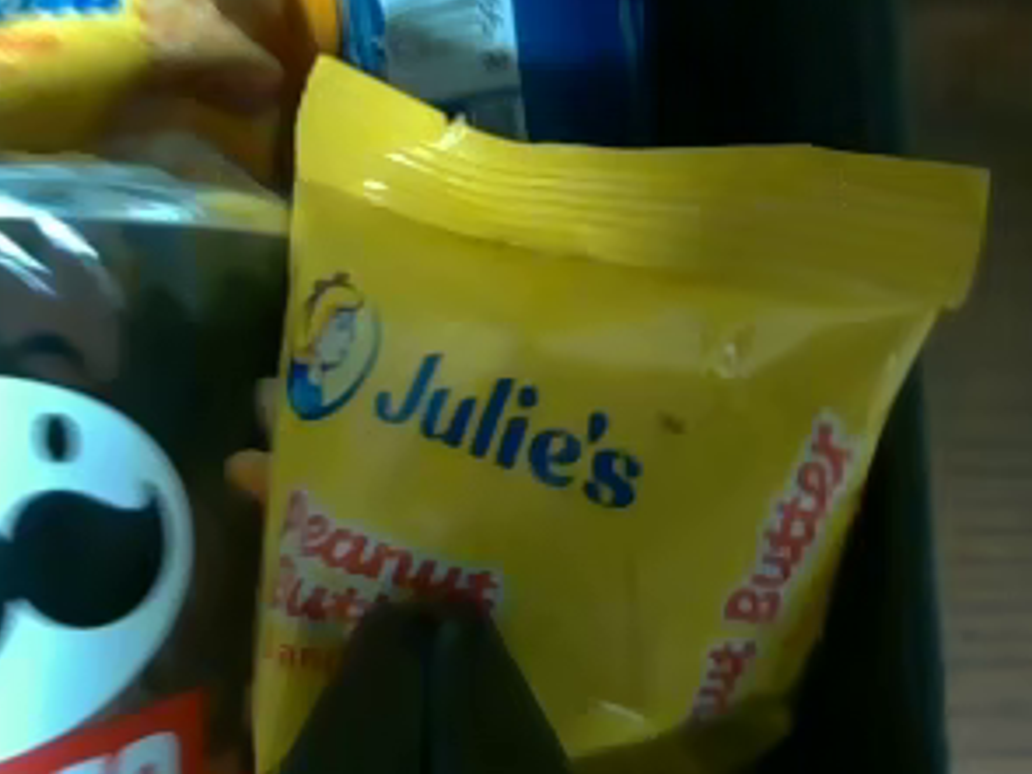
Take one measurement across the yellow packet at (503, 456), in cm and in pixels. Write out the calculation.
True span ≈ 4.9 cm
Edges: (276, 418), (852, 516)
Apparent span = sqrt((852 - 276)^2 + (516 - 418)^2) = 584 px
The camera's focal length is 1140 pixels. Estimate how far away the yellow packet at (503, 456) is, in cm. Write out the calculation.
Depth = focal length * true span / apparent span = 1140 * 4.9 / 584 = 9.6 cm
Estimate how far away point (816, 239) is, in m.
0.092
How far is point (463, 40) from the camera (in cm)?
12.9
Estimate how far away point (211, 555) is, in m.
0.105
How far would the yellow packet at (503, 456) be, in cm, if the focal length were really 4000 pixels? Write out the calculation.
Depth = focal length * true span / apparent span = 4000 * 4.9 / 584 = 33.6 cm
